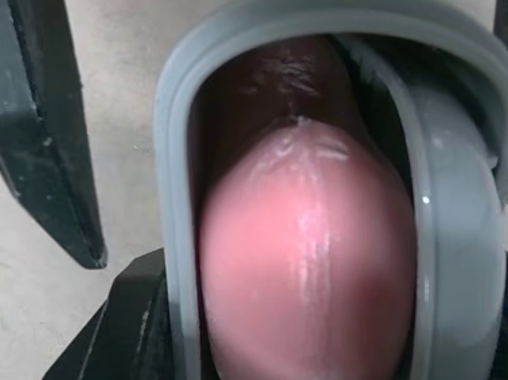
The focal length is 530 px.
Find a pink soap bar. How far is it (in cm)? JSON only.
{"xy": [308, 222], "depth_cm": 5.6}
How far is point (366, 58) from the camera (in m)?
0.07
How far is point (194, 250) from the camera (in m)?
0.07
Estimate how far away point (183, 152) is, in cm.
6.2
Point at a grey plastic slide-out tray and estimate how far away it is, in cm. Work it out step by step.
Location: (413, 51)
Opposite edges: (162, 210), (502, 252)
Span in the image = sqrt((502 - 162)^2 + (252 - 210)^2) = 343 px
True span ≈ 4.0 cm
Depth = focal length * true span / span in the image = 530 * 4.0 / 343 = 6.2 cm
